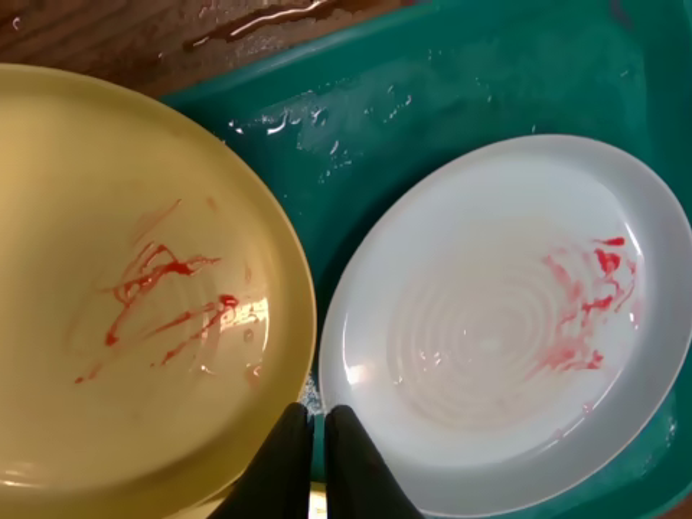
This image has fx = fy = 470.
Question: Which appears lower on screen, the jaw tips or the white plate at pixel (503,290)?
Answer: The jaw tips

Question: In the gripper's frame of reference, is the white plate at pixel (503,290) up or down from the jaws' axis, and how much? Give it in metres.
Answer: 0.037 m down

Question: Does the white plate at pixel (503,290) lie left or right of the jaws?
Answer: Right

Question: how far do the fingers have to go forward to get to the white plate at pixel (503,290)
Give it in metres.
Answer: About 0.121 m

